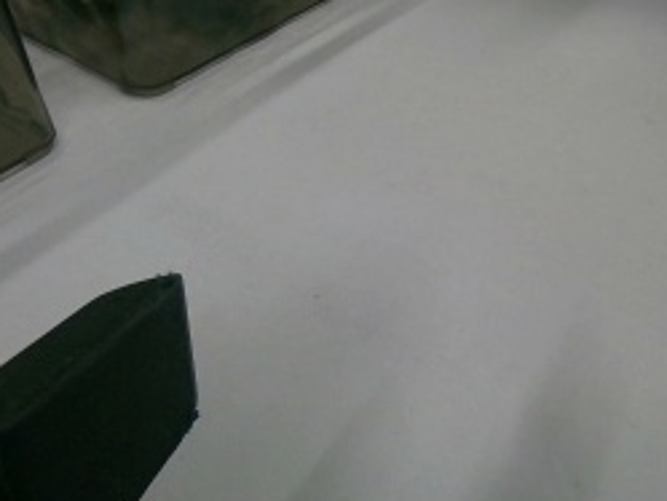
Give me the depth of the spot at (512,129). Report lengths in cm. Estimated at 22 centimeters.
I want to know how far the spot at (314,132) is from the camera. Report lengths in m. It's 0.21 meters away.
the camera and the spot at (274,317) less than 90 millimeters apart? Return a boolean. false
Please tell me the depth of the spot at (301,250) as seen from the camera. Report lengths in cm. Depth: 17 centimeters.
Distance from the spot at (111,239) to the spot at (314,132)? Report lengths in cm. Straight line: 8 centimeters.
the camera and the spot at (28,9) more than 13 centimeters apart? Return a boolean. true
